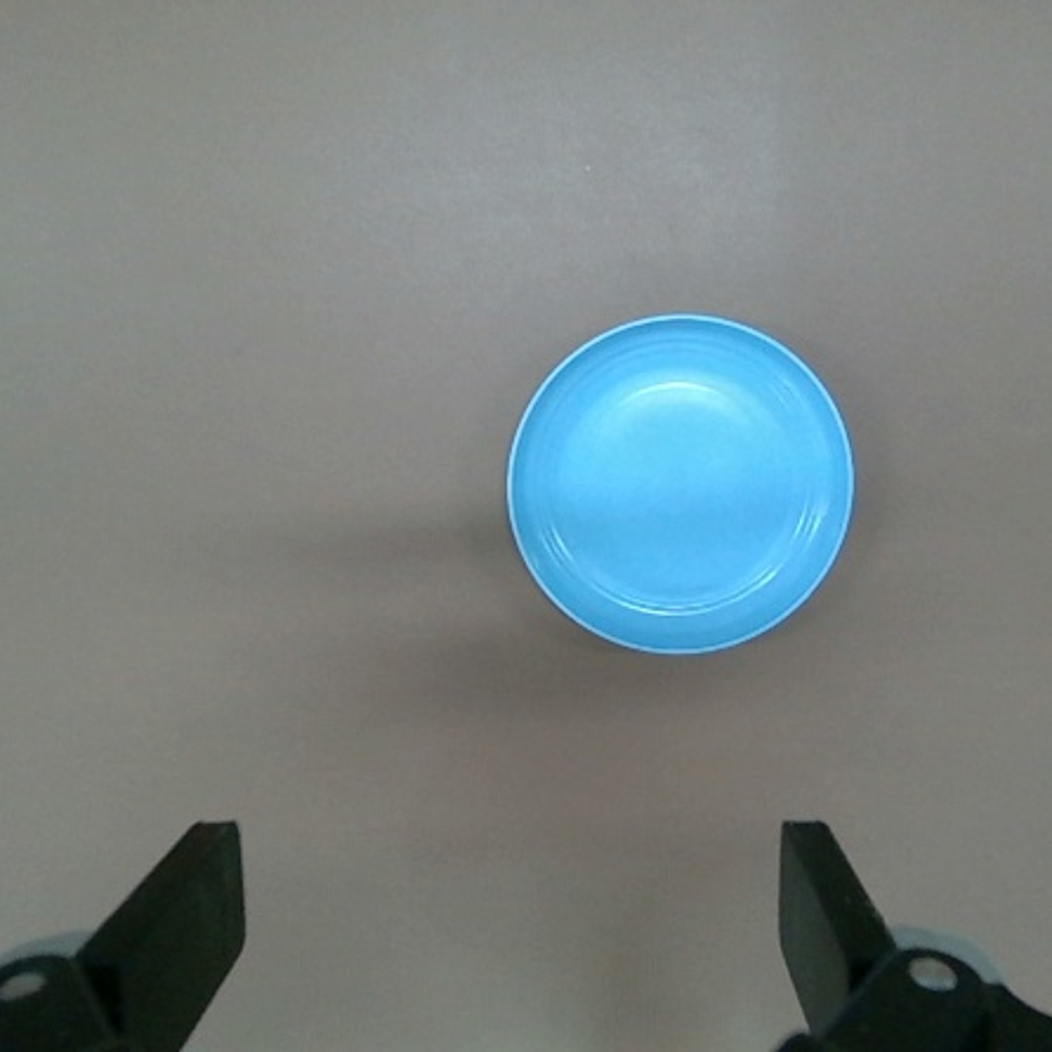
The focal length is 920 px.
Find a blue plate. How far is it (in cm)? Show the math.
Position in the image: (682, 456)
Edge pixels: (508, 484), (852, 484)
Size in pixels = 852 - 508 = 344 px
Actual size ~ 19.7 cm
Distance from the camera = focal length * actual size / size in pixels = 920 * 19.7 / 344 = 52.7 cm
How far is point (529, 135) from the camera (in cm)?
51.1
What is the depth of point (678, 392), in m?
0.53
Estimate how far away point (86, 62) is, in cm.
50.6
